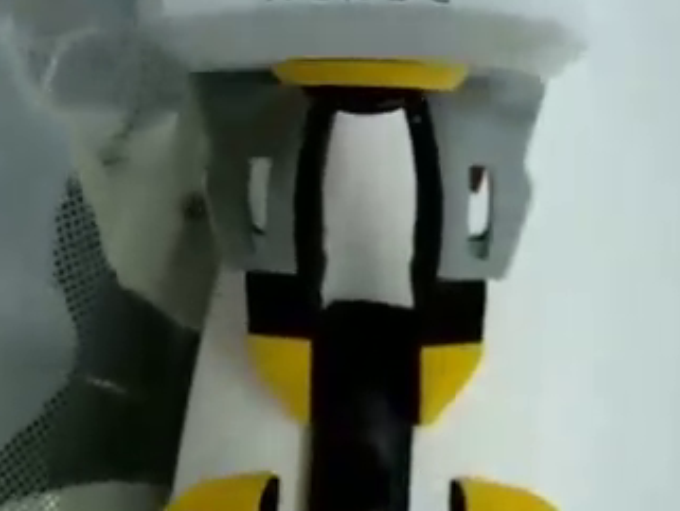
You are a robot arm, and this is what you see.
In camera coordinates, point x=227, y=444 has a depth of 0.179 m.
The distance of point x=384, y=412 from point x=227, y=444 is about 0.070 m.
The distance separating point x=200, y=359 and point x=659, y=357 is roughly 0.236 m.
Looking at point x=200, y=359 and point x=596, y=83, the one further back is point x=596, y=83.
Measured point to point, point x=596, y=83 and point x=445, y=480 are 0.276 m apart.
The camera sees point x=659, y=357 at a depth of 0.194 m.
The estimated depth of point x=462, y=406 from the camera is 0.191 m.
